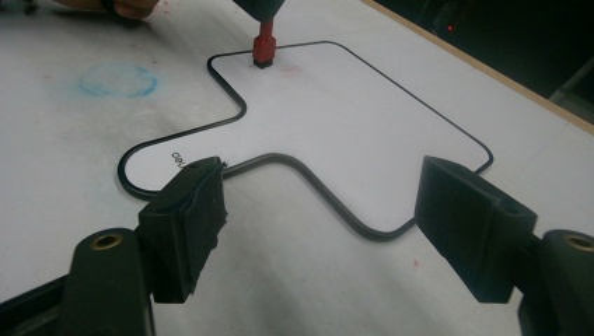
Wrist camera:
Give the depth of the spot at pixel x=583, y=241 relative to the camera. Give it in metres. approx. 0.064 m
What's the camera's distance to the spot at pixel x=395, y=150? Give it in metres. approx. 0.223 m
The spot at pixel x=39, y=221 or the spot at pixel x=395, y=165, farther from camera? the spot at pixel x=395, y=165
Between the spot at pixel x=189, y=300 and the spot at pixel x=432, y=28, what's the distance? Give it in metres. approx. 1.998 m
